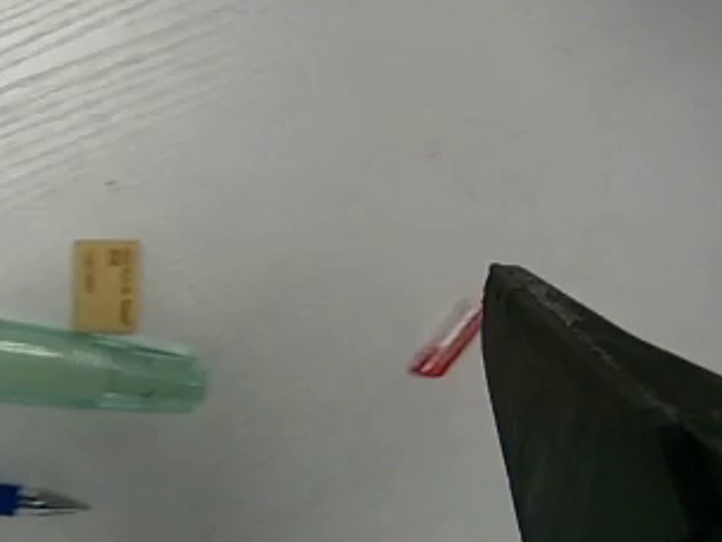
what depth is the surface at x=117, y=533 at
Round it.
34 centimeters

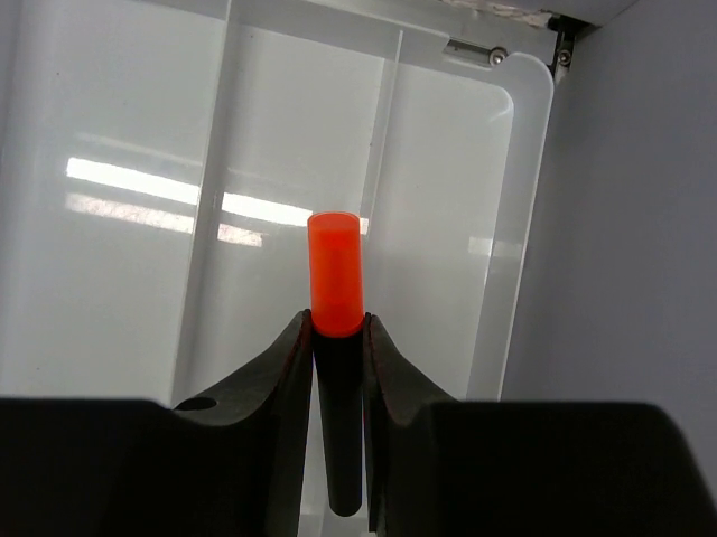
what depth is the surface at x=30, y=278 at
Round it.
22 centimeters

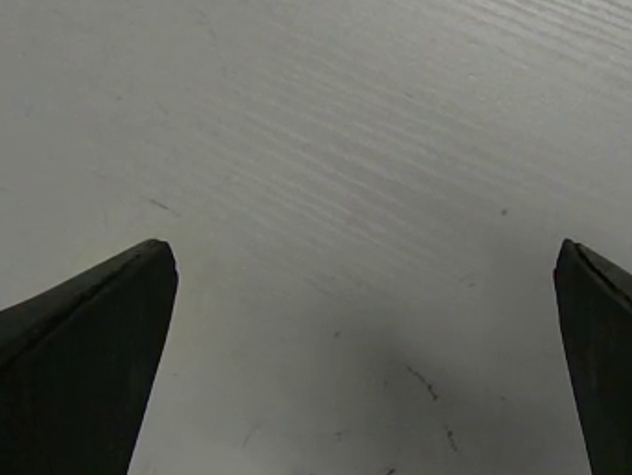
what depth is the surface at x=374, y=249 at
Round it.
25 centimeters

